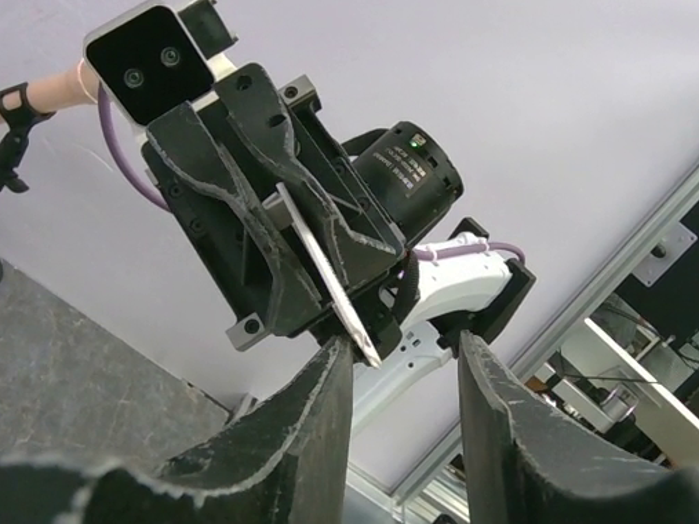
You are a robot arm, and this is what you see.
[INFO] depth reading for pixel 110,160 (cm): 85.3
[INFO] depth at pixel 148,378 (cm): 81.6
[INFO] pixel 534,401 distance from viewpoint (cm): 9.6
